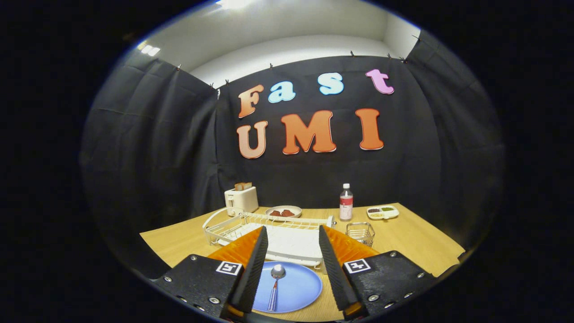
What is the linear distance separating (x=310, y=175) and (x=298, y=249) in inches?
22.53

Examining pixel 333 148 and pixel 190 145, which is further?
pixel 190 145

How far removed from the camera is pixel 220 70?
1172mm

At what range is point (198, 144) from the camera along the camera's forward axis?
1.013 meters

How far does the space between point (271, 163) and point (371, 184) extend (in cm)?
66.3

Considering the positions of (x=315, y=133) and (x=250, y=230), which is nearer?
(x=250, y=230)

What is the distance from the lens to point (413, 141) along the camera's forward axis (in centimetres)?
66.6

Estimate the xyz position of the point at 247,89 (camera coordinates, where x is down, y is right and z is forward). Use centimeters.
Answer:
(-75.8, -37.9, 105.1)

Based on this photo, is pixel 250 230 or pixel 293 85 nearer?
pixel 250 230

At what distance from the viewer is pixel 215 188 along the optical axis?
1097 mm

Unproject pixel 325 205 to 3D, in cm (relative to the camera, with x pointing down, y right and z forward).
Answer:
(27.4, 21.0, 87.4)

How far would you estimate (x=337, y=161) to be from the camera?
2.770 feet

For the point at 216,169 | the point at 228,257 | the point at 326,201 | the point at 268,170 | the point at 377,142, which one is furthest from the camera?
the point at 216,169

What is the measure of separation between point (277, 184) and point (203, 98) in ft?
3.640

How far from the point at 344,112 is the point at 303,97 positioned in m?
0.302

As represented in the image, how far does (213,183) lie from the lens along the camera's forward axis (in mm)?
1087

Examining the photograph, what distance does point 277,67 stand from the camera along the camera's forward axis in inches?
37.58

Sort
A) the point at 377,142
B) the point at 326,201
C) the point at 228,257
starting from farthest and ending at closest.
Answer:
the point at 326,201, the point at 377,142, the point at 228,257

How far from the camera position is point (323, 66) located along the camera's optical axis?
2.720 ft

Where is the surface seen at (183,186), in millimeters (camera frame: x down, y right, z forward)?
(167, -808, 874)

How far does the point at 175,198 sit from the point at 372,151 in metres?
1.372

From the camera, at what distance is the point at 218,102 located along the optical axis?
1161 millimetres

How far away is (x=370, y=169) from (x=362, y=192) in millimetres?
160
